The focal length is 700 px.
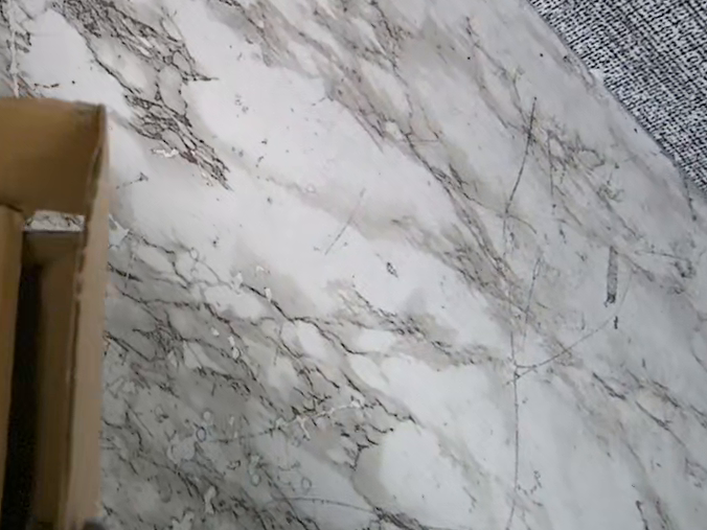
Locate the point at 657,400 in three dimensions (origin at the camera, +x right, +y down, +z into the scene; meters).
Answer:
(0.178, 0.076, 0.581)

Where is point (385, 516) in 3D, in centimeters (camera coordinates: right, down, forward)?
(0.9, 11.2, 39.1)

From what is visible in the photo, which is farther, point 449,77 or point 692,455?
point 692,455

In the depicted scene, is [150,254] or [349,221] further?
[349,221]

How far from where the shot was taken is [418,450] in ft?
1.370

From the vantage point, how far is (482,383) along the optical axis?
0.465m

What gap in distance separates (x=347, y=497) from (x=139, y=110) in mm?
201

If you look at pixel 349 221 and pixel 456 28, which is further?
pixel 456 28

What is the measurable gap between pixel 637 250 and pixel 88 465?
561 millimetres

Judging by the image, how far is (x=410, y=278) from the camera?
444 millimetres

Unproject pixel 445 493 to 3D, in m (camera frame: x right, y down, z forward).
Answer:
(0.038, 0.107, 0.424)

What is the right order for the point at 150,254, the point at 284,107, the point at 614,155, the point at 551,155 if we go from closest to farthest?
the point at 150,254, the point at 284,107, the point at 551,155, the point at 614,155

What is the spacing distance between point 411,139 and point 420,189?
0.030 metres

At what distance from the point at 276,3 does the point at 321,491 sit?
25.1cm

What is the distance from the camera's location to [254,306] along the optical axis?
0.361m

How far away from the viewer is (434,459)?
0.424 metres

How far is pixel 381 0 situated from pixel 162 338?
0.913 ft

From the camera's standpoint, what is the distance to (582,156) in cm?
60.2

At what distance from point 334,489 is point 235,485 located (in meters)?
0.057

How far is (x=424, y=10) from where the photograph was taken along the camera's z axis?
51.9 centimetres

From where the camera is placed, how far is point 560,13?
0.656 m

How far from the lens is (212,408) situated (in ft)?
1.086

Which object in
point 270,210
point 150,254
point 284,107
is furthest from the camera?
point 284,107
